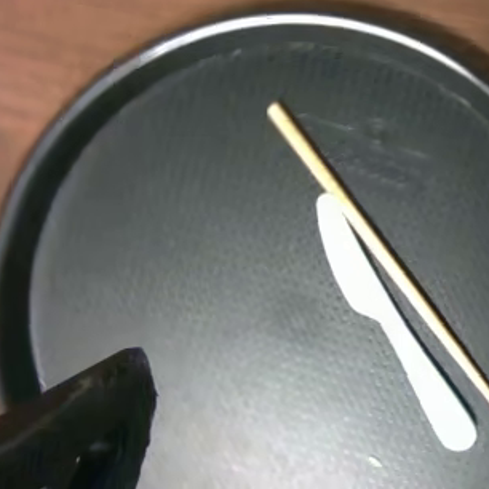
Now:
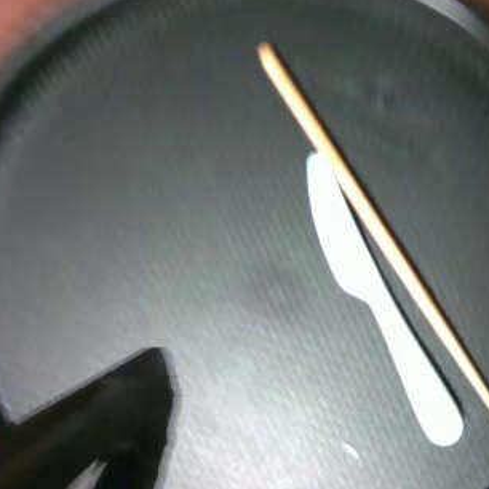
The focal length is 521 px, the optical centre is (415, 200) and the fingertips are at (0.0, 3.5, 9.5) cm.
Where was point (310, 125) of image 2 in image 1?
[317, 167]
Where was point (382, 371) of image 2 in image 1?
[397, 385]
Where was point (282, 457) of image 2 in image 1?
[311, 471]
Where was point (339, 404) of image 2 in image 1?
[360, 418]
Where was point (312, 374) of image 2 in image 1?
[333, 392]
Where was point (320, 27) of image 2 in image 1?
[320, 82]
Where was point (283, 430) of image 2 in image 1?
[310, 446]
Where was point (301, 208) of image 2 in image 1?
[314, 242]
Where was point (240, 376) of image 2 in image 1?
[268, 397]
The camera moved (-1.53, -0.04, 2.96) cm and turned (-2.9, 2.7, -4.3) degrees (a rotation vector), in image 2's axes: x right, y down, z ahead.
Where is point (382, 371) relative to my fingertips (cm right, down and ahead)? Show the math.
In image 1: (397, 385)
Lens distortion: small
With the camera's turn undone = (397, 385) rotated by (2.9, -2.7, 4.3) degrees = (360, 354)
Disparity in x = 360 − 382 = -22 px
Pixels from centre = 360 − 415 = -55 px
Depth = (focal length × move right − pixels from centre × move ahead) ÷ disparity = (521 × (-1.53) − (-55) × 2.96) ÷ (-22) = (-797.13 − (-162.8)) ÷ (-22) = -634.33 ÷ (-22) = 28.8 cm
Right of the camera = (x − centre x) × depth ÷ focal length = (382 − 415) × 28.8 ÷ 521 = -1.8 cm
Down from the camera = (y − centre y) × depth ÷ focal length = (371 − 200) × 28.8 ÷ 521 = 9.5 cm
Offset = (right, down, depth) − fingertips = (-1.8, 9.5, 28.8) − (0.0, 3.5, 9.5) = (-1.8, 6.0, 19.3) cm
Between the fingers? no
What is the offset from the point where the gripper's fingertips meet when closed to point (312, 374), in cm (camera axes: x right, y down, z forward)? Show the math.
In image 1: (333, 392)
Lens distortion: small
With the camera's turn undone = (333, 392) rotated by (2.9, -2.7, 4.3) degrees = (296, 357)
Disparity in y = 357 − 374 = -17 px
Pixels from centre = 357 − 200 = 157 px
Depth = (focal length × move down − pixels from centre × move ahead) ÷ disparity = (521 × (-0.04) − 157 × 2.96) ÷ (-17) = (-20.84 − 464.72) ÷ (-17) = -485.56 ÷ (-17) = 28.6 cm
Right of the camera = (x − centre x) × depth ÷ focal length = (312 − 415) × 28.6 ÷ 521 = -5.7 cm
Down from the camera = (y − centre y) × depth ÷ focal length = (374 − 200) × 28.6 ÷ 521 = 9.6 cm
Offset = (right, down, depth) − fingertips = (-5.7, 9.6, 28.6) − (0.0, 3.5, 9.5) = (-5.7, 6.1, 19.1) cm
Between the fingers? no
